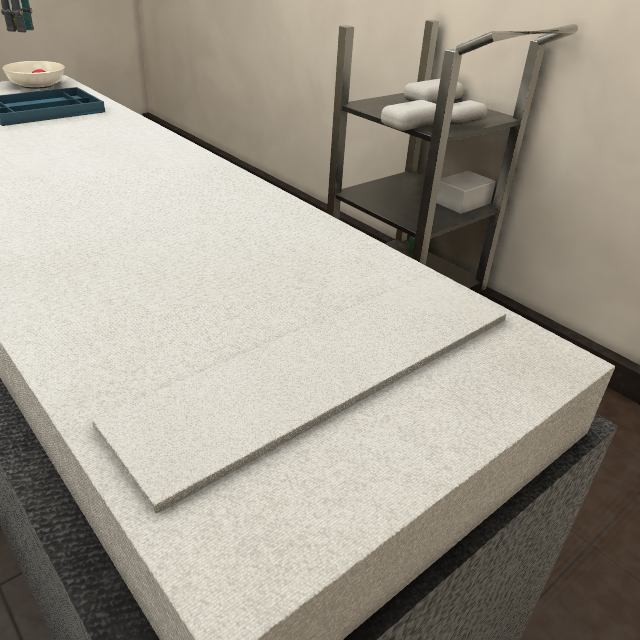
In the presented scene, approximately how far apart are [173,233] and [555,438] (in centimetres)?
67.5

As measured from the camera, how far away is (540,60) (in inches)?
74.71

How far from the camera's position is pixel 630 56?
1.72m

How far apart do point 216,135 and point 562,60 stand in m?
2.24

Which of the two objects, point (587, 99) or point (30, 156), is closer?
point (30, 156)

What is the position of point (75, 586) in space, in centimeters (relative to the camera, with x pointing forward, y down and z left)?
(60.4, 27.1, 24.9)

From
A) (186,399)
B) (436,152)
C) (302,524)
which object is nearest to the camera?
(302,524)

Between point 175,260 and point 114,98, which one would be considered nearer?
point 175,260

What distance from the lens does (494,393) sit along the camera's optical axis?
706mm

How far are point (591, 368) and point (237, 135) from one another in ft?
9.89

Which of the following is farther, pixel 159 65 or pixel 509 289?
pixel 159 65

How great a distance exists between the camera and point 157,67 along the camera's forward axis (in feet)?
12.76

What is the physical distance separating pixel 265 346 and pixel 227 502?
0.758ft

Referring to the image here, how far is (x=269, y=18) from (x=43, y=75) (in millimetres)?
1501

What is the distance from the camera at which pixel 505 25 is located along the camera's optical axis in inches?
77.99

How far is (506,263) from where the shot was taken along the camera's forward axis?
2290 millimetres

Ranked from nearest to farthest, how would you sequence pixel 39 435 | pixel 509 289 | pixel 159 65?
pixel 39 435 → pixel 509 289 → pixel 159 65

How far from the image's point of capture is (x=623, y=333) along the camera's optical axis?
2.02 m

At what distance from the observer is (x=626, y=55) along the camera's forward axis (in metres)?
1.73

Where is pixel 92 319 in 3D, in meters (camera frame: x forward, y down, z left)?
(0.787, -0.001, 0.302)

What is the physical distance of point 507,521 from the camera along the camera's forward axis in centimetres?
69.9

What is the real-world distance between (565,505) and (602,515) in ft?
2.93

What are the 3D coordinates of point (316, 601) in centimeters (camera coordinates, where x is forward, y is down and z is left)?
(48.9, 23.2, 0.3)
